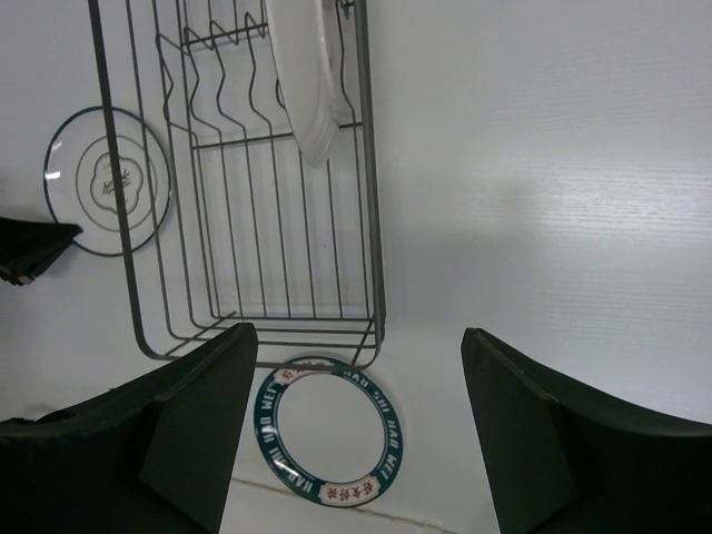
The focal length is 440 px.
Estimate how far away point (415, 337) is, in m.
0.452
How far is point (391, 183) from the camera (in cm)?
43.5
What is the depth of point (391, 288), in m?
0.451
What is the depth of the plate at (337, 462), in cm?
49.1
